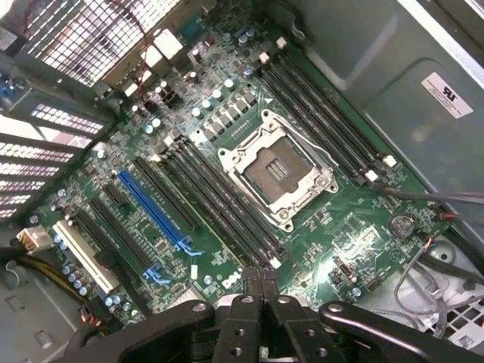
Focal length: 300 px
Would the motherboard seen at (x=240, y=164) be narrow enough for fingers opened to 200 millimetres?
(1) Yes
(2) No
Answer: 2
What 3D move in camera directions (left/right, up/down, forward/back) takes the motherboard seen at (x=240, y=164) to the position of the processor socket seen at (x=276, y=169)?
(1) left by 34 millimetres / down by 5 millimetres / forward by 1 millimetre
(2) right by 34 millimetres / down by 5 millimetres / forward by 1 millimetre
Answer: 2
